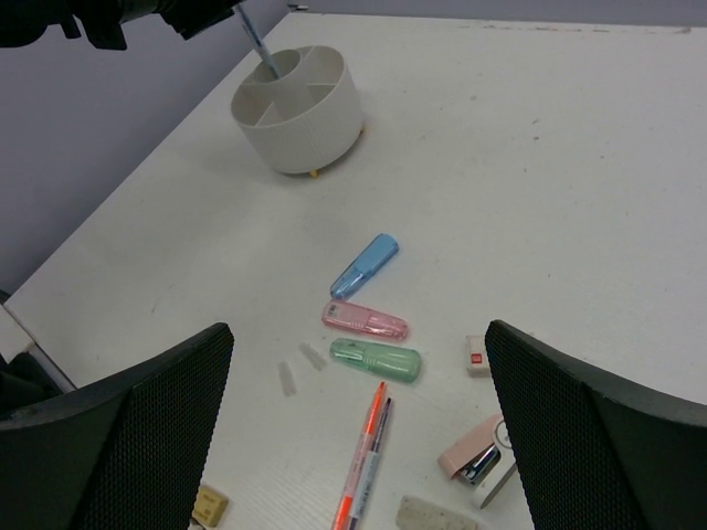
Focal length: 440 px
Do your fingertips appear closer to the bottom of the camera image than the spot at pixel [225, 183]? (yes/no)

Yes.

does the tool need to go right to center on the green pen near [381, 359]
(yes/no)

Yes.

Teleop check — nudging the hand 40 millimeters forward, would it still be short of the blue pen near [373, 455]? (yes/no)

No.

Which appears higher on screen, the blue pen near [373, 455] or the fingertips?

The fingertips.

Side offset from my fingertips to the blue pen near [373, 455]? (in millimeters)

Right by 11 millimeters.

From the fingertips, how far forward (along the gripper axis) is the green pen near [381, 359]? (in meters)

0.101 meters.

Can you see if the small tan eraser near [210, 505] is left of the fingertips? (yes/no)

Yes.

